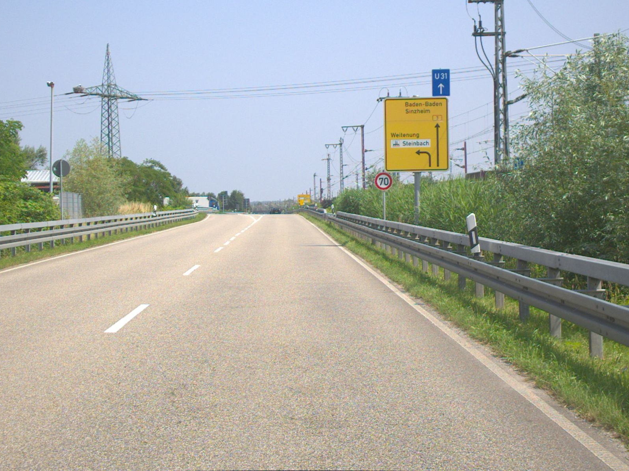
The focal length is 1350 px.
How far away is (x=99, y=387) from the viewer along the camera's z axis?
1065 centimetres

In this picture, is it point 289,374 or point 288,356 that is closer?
point 289,374

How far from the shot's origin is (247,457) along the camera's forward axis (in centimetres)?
773

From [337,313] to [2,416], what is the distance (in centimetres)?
815

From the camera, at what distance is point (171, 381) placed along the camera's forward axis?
10974 millimetres

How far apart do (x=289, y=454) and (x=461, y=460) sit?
100 centimetres

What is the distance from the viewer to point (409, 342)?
13.9 m

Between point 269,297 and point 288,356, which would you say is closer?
point 288,356

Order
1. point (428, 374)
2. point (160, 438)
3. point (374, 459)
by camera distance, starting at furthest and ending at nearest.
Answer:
point (428, 374), point (160, 438), point (374, 459)

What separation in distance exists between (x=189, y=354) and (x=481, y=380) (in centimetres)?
302

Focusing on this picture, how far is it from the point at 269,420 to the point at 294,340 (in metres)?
4.86

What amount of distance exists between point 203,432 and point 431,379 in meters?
3.00

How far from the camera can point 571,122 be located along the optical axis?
79.1 ft

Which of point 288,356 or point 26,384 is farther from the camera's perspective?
point 288,356

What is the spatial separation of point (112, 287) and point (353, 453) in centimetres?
1398

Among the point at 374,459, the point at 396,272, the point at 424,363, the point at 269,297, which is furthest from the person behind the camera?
the point at 396,272

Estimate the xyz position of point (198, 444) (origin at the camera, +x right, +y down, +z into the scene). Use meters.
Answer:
(-0.71, 1.27, 8.25)

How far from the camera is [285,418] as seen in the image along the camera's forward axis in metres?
9.17

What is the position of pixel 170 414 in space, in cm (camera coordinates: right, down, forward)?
(-100, 123, 929)

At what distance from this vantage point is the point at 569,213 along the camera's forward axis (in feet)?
71.8

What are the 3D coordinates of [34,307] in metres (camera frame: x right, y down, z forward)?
(-3.71, 0.94, 17.85)

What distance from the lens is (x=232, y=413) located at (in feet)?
30.8

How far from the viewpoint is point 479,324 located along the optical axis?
15362mm
